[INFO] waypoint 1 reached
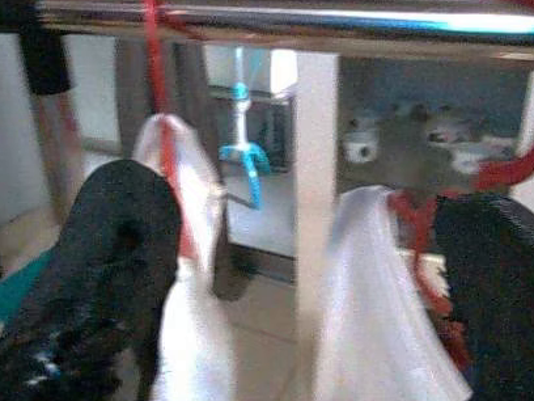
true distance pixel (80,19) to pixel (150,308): 9 inches
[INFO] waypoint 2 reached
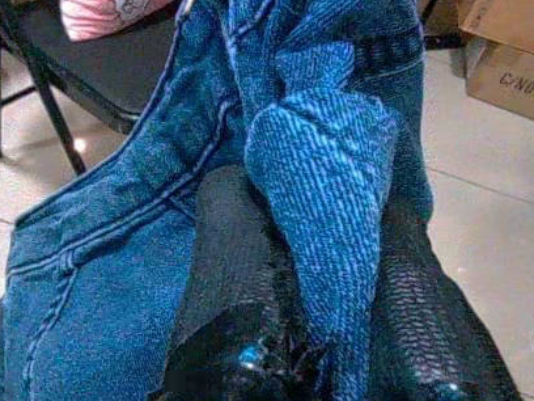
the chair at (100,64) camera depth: 34 inches
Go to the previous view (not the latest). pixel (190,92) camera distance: 44 inches
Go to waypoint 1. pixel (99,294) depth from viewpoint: 3 inches
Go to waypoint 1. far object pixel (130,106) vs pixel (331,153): pixel (130,106)
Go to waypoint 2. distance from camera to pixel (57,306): 5 inches
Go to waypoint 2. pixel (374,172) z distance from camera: 3 inches
